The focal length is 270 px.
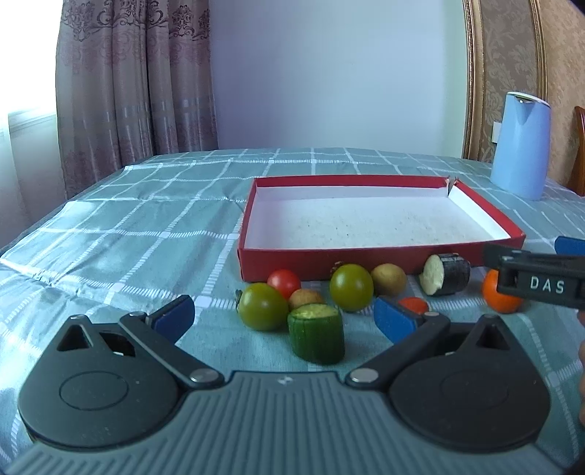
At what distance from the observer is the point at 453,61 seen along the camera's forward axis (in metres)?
0.831

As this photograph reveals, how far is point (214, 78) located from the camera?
4.063ft

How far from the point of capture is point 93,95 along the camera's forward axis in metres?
0.698

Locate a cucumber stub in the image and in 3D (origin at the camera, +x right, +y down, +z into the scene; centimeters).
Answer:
(316,333), at (1.8, 5.7, 14.5)

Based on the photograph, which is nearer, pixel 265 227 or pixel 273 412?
pixel 273 412

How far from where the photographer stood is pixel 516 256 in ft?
0.401

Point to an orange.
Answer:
[498, 297]

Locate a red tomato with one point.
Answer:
(283,282)

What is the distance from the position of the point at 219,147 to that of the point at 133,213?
1.138 m

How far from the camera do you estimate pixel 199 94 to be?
123.6 cm

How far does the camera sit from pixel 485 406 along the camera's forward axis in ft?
0.126

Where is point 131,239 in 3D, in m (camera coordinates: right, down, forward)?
(-0.191, 0.009, 0.300)

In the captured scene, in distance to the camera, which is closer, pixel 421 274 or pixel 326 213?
pixel 421 274

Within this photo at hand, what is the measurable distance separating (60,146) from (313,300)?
86.7 cm

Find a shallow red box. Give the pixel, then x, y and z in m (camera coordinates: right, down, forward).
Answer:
[329,261], at (0.037, 0.025, 0.224)

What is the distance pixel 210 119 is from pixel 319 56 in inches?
25.62

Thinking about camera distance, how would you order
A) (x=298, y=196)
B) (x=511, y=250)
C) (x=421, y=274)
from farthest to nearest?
(x=298, y=196) > (x=421, y=274) > (x=511, y=250)

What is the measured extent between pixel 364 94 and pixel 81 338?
49.48 inches

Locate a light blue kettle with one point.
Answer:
(521,145)

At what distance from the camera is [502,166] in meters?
0.461

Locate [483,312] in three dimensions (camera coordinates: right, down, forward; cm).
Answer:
(16.7, 6.9, 17.8)

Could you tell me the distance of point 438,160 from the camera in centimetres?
63.8
